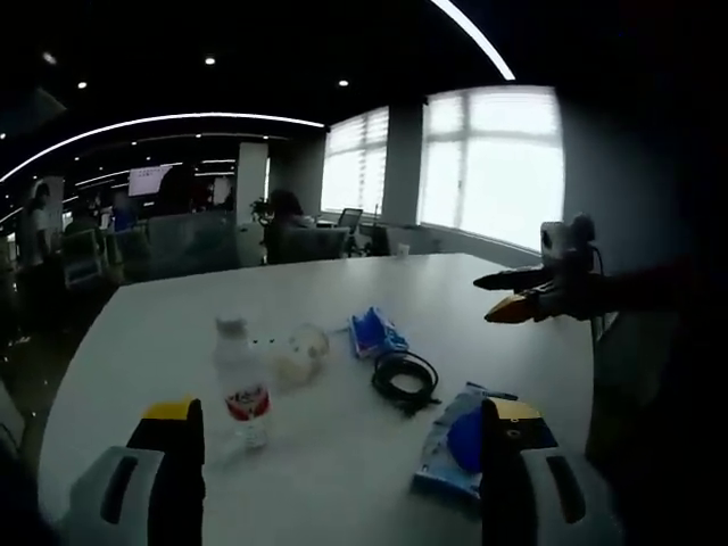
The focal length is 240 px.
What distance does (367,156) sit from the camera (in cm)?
383.4

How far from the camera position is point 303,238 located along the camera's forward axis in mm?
1316

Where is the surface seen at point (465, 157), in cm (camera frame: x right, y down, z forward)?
(136.5, -158.8, 234.0)

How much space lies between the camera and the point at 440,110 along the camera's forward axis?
2.45m

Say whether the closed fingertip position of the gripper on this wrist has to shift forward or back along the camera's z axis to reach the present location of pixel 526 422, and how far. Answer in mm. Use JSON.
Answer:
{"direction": "back", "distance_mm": 57}

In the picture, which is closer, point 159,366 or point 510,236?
point 159,366

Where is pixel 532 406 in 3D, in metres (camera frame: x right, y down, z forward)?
(0.322, 0.207, 0.302)

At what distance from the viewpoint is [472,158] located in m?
2.27

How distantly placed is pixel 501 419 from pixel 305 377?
1.121 ft

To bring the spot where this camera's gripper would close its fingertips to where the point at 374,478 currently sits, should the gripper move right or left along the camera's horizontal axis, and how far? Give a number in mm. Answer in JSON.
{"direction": "right", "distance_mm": 29}

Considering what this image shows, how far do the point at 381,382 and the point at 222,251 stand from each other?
3.246 ft

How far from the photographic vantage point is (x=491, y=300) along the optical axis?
31.92 inches

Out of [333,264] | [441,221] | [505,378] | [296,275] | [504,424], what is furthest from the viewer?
[441,221]

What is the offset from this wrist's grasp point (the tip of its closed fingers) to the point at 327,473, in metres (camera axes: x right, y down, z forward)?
(-0.026, 0.162, 0.096)

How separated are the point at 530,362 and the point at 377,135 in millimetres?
4243

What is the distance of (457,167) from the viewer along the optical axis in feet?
8.10

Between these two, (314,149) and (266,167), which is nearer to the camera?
(314,149)

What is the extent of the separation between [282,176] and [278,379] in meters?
6.95

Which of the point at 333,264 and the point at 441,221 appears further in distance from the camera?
the point at 441,221

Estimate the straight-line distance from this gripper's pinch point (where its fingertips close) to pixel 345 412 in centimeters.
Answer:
23.3

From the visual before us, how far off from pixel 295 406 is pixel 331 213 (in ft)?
15.95

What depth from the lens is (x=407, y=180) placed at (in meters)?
3.15

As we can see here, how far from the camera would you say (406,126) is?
294.7cm

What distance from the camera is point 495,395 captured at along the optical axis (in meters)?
0.33

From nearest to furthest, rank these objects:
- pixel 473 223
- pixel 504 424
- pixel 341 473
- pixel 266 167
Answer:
pixel 504 424
pixel 341 473
pixel 473 223
pixel 266 167

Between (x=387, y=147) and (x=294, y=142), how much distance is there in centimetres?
379.1

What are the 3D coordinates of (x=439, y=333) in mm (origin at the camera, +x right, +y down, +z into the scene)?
(216, 107, 561)
